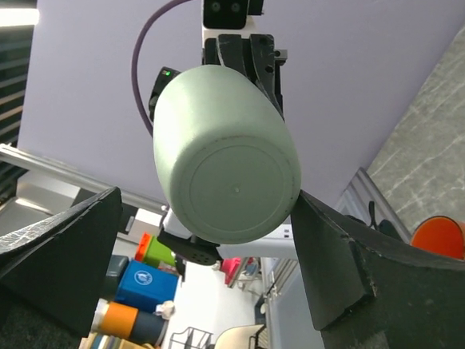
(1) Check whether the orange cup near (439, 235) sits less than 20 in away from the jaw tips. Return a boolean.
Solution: True
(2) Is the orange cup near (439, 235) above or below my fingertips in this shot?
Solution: Below
